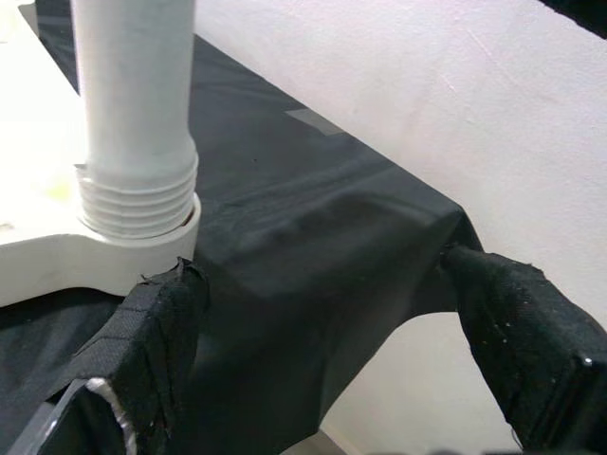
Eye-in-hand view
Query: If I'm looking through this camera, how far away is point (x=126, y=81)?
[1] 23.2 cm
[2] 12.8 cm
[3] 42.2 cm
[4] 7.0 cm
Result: 2
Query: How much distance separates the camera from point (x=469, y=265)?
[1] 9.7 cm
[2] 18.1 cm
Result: 1
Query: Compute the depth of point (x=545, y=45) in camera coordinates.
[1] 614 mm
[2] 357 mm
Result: 2
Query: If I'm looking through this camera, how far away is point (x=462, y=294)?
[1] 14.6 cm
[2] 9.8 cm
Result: 2
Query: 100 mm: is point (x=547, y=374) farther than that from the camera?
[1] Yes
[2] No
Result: 2
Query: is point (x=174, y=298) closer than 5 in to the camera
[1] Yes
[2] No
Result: 1
